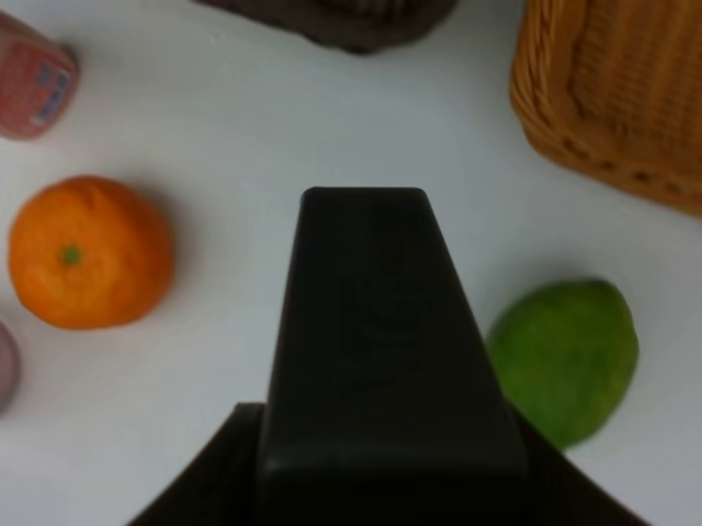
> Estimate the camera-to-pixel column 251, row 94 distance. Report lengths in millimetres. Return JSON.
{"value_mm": 354}
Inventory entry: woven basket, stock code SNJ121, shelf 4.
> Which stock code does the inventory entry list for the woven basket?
The stock code listed for the woven basket is SNJ121.
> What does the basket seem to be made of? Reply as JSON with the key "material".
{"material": "woven wicker"}
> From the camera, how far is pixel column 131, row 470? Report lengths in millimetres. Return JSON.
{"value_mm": 349}
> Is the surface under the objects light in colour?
Yes, it is
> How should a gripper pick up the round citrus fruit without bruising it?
Gently, with a light grip
